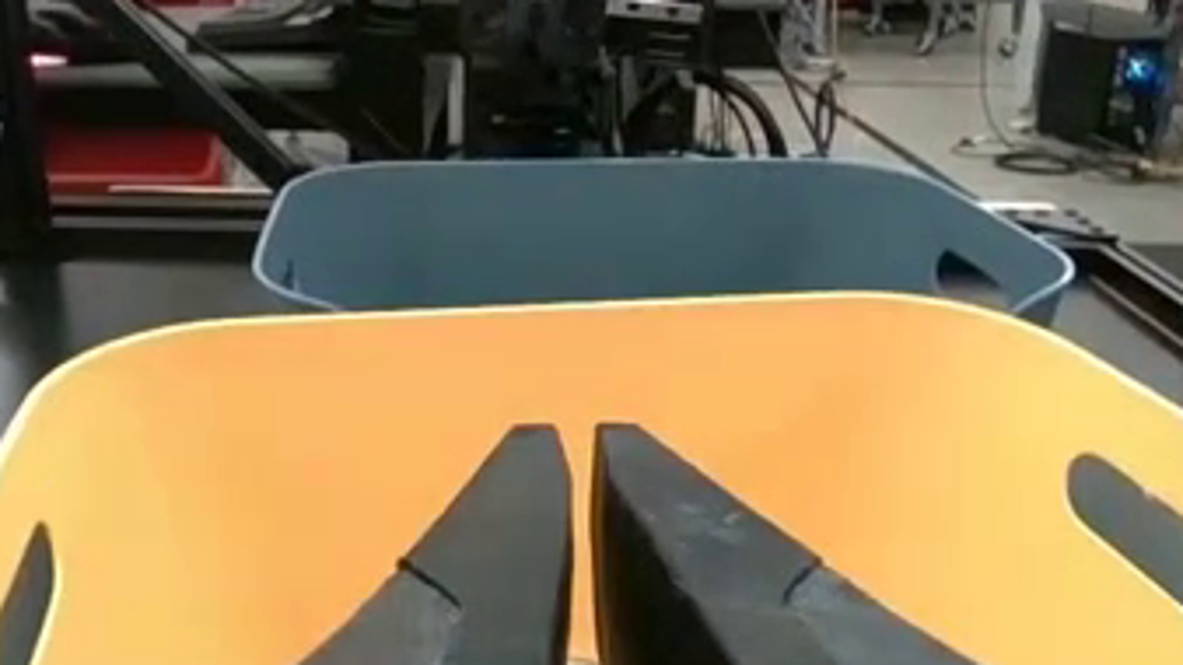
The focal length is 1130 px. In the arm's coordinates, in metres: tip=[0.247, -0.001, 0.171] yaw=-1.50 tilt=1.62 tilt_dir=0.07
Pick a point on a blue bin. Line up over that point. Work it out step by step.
Blue bin: pixel (579, 229)
Going straight down, the gripper lands: below the image
Gap right in the image ≈ 0.044 m
Gap up in the image ≈ 0.401 m
Image right, in the arm's axes = (cos(yaw), sin(yaw)) = (cos(-1.50), sin(-1.50)) = (0.071, -0.997)
Image up, in the arm's axes = (-sin(yaw), cos(yaw)) = (0.997, 0.071)
Move = gap right × image right + gap up × image up = 0.044 × (0.071, -0.997) + 0.401 × (0.997, 0.071) = (0.403, -0.015) m
New position = tip + move = (0.247, -0.001) + (0.403, -0.015) = (0.650, -0.016) m
Distance to move = √(0.403² + (-0.015)²) = 0.403 m
Lined up already (within 0.02 m)? 0.403 ≥ 0.02, so no
